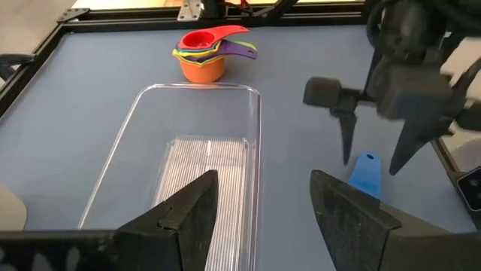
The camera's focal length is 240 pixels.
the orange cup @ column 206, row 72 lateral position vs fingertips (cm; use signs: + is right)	-7.5
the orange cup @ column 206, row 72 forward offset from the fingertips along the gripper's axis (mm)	340
